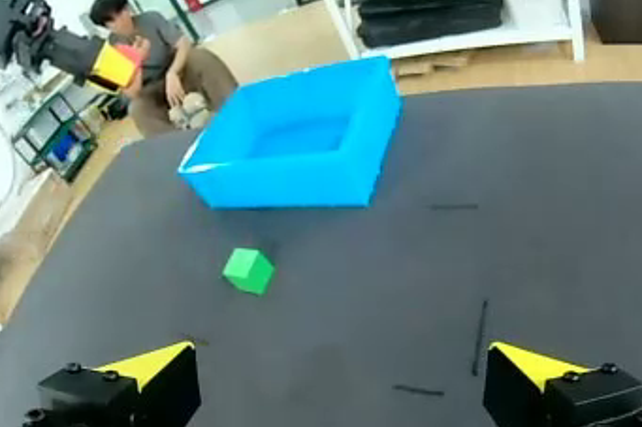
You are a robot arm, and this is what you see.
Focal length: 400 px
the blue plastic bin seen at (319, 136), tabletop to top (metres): 0.072
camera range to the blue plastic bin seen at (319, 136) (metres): 0.494
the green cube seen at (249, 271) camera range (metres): 0.350
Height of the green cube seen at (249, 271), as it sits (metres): 0.027
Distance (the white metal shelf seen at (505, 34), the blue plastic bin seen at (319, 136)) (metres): 1.497
